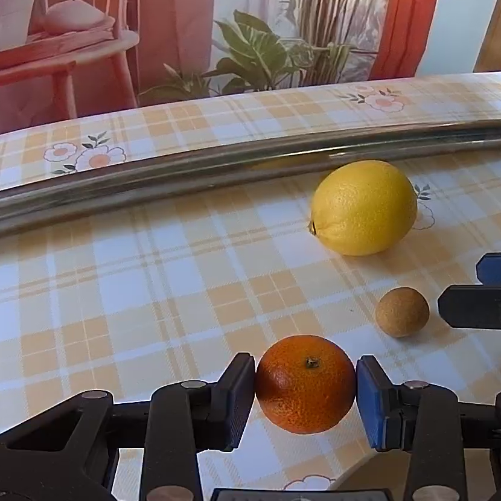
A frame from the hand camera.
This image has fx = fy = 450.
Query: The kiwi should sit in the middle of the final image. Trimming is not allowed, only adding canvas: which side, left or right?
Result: right
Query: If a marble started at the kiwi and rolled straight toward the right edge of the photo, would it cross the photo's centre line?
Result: no
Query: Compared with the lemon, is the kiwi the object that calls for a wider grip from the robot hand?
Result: no
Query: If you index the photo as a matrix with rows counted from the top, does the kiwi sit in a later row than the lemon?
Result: yes
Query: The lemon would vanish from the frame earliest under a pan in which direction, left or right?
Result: left
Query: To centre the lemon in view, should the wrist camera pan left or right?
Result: right
